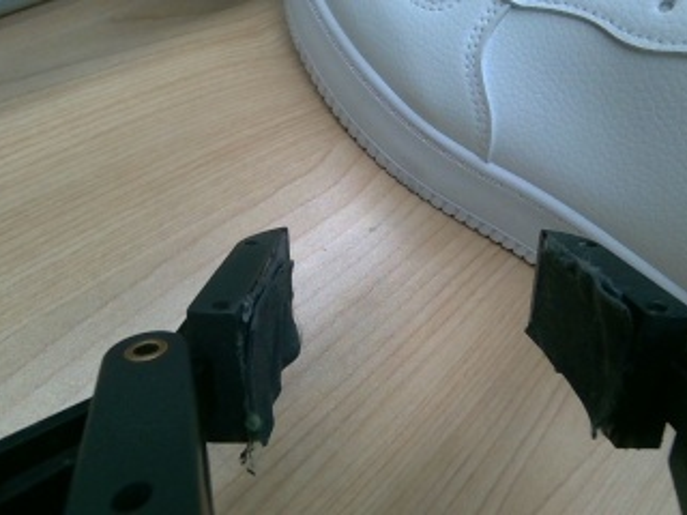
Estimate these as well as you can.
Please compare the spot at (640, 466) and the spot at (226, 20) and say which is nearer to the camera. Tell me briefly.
Going with the spot at (640, 466).
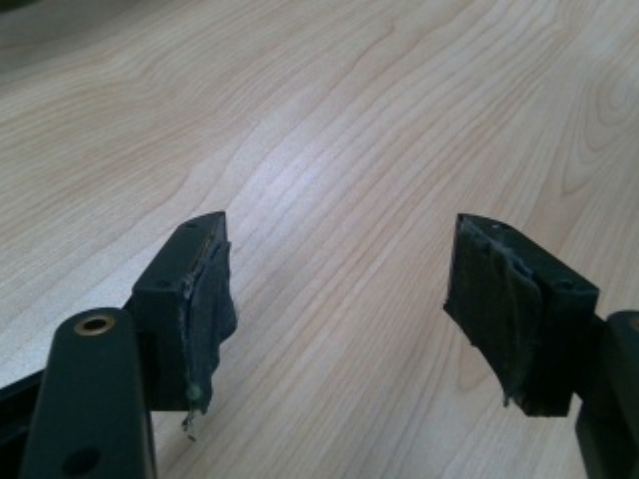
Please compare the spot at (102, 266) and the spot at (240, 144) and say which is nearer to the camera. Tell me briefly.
Going with the spot at (102, 266).
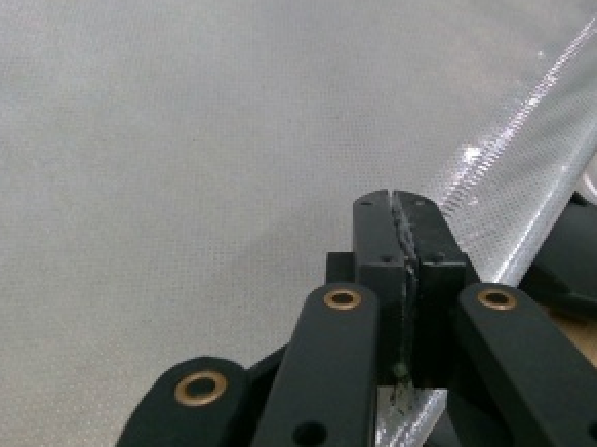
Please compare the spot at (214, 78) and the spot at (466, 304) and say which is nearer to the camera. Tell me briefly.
Going with the spot at (466, 304).
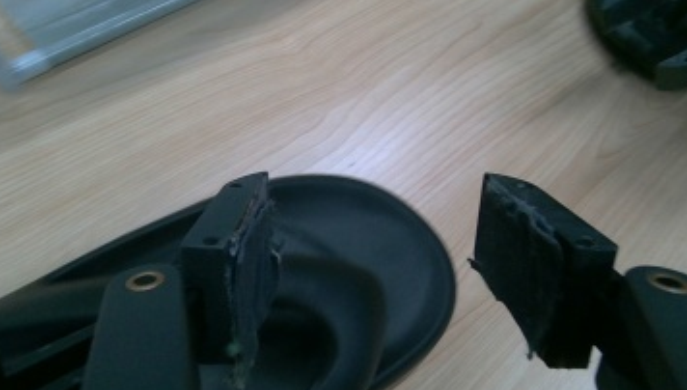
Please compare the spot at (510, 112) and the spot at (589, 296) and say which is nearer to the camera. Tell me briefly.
Going with the spot at (589, 296).
